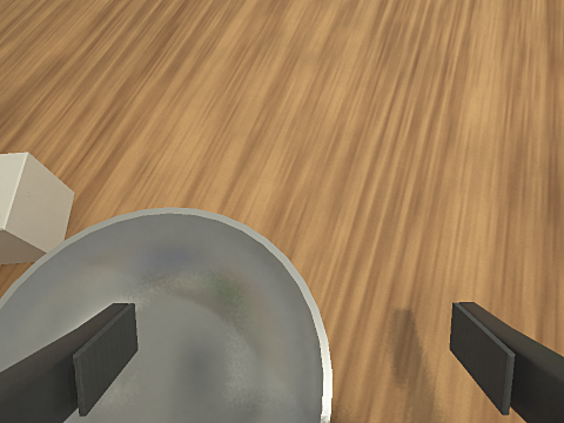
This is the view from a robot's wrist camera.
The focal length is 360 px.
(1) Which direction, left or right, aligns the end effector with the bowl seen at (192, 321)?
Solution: left
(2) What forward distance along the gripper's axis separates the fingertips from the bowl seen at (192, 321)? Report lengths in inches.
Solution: approximately 1.6 inches
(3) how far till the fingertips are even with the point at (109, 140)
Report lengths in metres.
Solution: approximately 0.107 metres
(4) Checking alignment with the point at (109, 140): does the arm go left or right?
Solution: left
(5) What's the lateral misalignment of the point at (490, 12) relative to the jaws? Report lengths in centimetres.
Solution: 14.5 centimetres right
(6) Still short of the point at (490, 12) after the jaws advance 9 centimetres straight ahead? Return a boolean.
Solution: true
